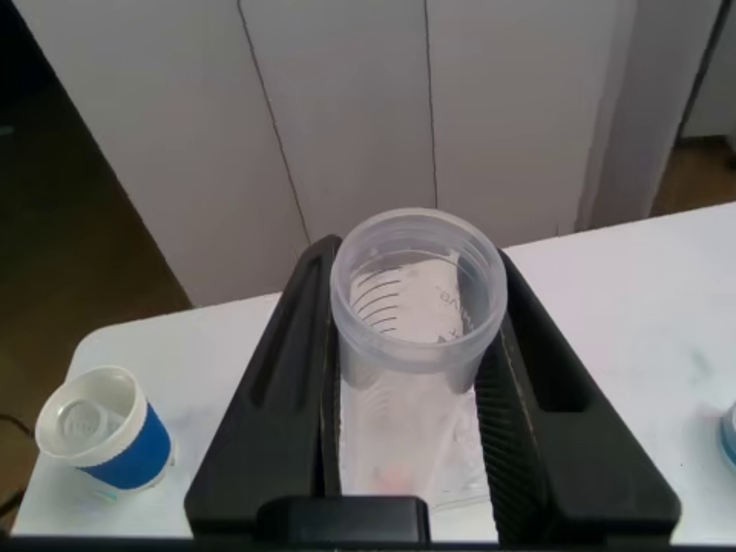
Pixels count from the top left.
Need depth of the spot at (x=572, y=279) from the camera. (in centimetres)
49.8 centimeters
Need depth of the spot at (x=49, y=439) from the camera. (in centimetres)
35.3 centimeters
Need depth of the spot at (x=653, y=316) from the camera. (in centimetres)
45.7 centimeters
